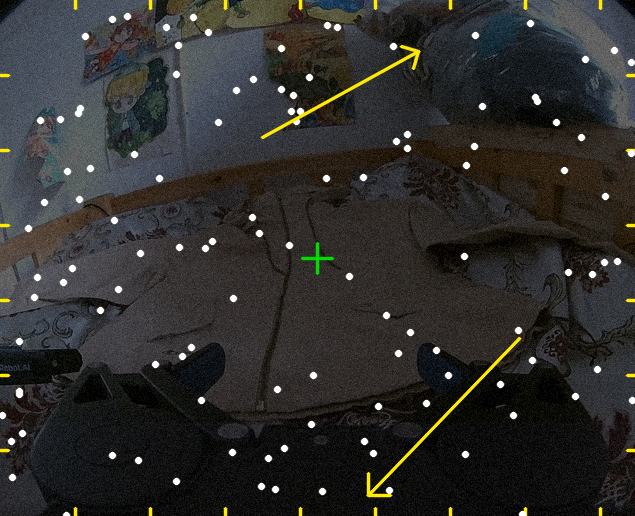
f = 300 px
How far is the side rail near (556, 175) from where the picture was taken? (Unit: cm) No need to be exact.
About 39 centimetres.

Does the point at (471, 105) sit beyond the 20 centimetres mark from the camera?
yes

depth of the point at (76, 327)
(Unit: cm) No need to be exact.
It's 37 centimetres away.

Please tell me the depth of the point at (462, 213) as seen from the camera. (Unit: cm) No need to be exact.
Somewhere near 60 centimetres.

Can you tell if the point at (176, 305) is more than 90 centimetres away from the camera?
no

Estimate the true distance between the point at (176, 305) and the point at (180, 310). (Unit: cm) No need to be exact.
They're about 2 centimetres apart.

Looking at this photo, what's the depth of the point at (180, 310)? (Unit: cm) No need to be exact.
The point at (180, 310) sits about 45 centimetres away.

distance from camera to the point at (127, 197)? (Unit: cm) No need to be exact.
The depth is 78 centimetres.

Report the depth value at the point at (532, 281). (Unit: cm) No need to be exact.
Its depth is about 30 centimetres.

